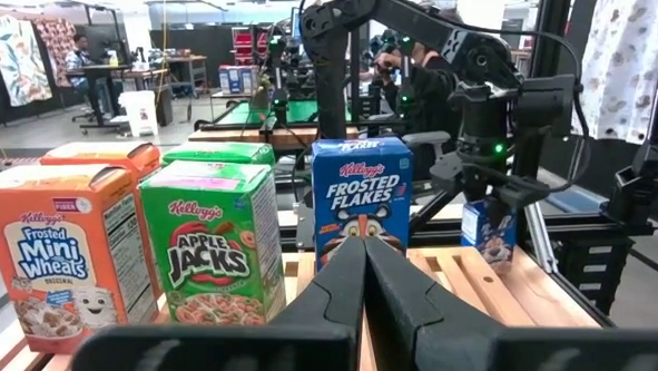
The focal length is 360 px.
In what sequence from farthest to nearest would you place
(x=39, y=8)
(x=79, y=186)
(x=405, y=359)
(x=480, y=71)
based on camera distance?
(x=39, y=8) → (x=480, y=71) → (x=79, y=186) → (x=405, y=359)

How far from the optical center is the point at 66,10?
5.103 meters

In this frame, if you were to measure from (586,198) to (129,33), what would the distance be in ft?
18.976

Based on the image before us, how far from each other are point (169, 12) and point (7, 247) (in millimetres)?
5905

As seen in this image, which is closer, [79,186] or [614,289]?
[79,186]

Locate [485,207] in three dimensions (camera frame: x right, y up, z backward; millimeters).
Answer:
(237, -34, -539)

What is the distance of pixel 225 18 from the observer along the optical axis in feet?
17.197

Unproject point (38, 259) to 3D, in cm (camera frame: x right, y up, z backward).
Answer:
(-17.9, -4.5, -22.1)

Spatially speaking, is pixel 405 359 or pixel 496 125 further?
pixel 496 125

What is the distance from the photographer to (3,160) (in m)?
3.802

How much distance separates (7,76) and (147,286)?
6652mm

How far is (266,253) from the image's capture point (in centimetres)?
23.1

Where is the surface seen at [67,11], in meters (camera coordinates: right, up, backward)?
(-3.686, 2.446, -5.110)

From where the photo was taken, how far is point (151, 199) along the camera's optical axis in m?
0.215

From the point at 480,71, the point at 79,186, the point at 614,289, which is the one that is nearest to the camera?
the point at 79,186

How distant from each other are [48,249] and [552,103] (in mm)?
520

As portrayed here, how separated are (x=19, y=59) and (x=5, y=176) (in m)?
6.787

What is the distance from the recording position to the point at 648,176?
648mm

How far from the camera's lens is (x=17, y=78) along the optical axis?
16.994ft

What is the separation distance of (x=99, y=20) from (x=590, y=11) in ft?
19.294

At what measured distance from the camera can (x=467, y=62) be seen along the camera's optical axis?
47.4 centimetres

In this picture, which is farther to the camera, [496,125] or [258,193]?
[496,125]

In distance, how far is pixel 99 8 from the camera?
16.353 ft
